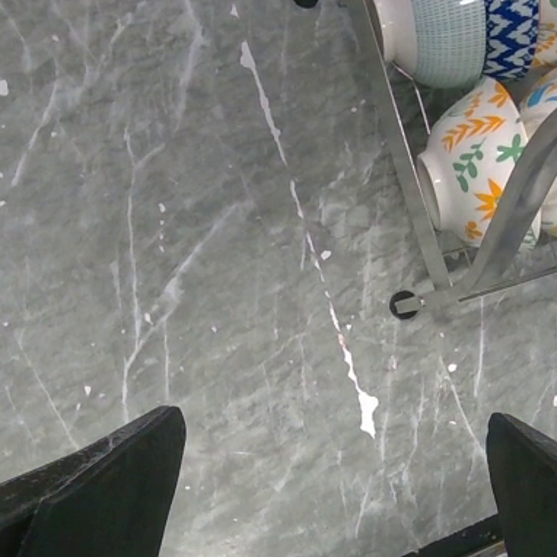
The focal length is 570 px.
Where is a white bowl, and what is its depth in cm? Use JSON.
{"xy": [477, 142], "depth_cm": 34.7}
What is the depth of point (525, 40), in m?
0.37
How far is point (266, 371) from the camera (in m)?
0.45
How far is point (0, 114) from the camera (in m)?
0.40
